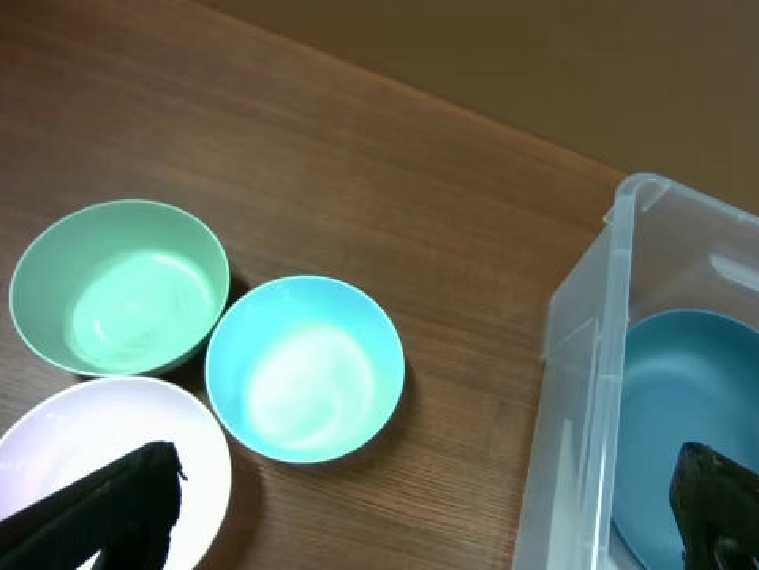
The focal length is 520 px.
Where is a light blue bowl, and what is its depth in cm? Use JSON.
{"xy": [305, 368], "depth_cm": 36.1}
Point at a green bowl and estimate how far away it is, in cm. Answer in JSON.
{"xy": [120, 285], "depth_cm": 35.6}
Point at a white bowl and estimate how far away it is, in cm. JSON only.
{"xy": [100, 425], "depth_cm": 30.0}
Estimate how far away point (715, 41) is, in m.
0.403
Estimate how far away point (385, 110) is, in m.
0.497
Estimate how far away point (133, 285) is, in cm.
35.8
